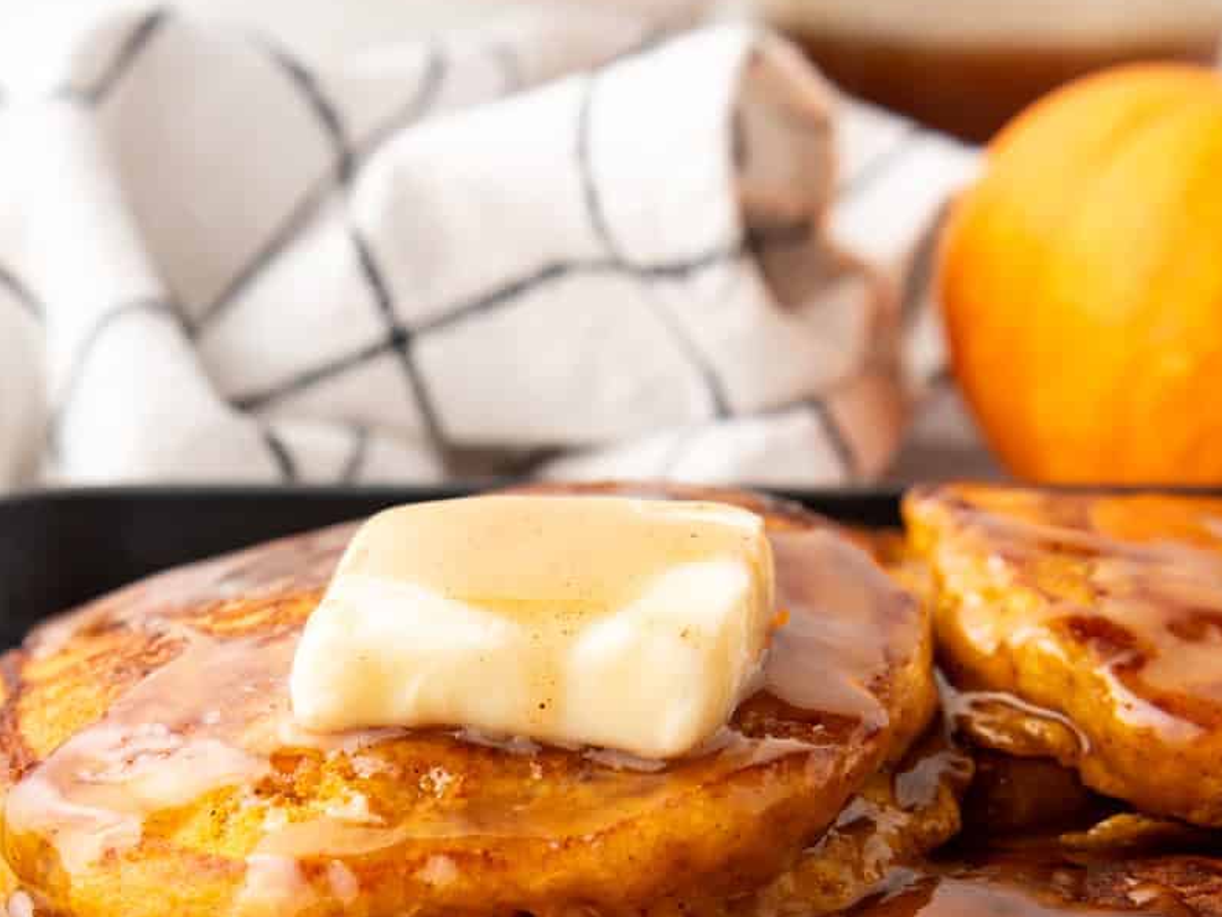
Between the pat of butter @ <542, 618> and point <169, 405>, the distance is 19.2 centimeters.
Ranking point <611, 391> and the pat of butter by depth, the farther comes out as point <611, 391>.
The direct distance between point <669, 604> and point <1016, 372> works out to 22.7 centimeters.
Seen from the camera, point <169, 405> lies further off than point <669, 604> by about 17.8 centimeters.
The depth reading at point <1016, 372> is 54.4 centimeters.
